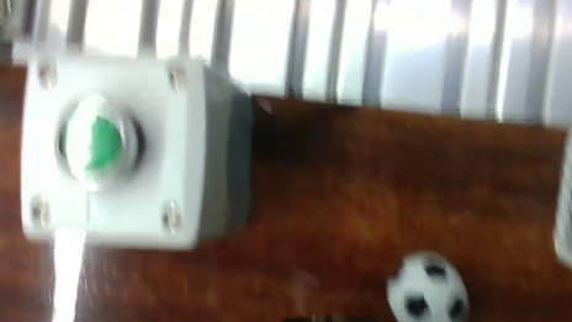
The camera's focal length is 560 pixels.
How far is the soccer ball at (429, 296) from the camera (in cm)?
25.8
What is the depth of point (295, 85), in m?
0.29
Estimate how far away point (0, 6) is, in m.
0.29
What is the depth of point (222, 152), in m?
0.23
